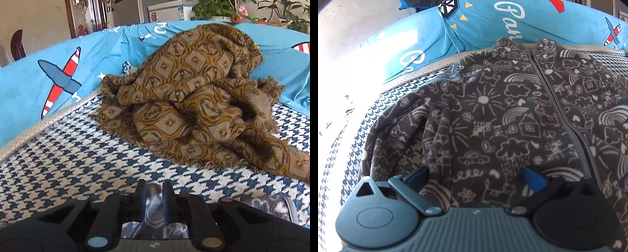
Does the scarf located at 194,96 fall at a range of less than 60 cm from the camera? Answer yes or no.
Yes
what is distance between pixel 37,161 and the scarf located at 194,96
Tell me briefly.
I get 26.8 cm.
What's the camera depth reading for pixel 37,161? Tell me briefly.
27.9 cm.
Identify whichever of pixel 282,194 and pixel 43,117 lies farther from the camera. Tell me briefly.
pixel 43,117
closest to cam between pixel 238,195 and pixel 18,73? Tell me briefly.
Going with pixel 238,195.
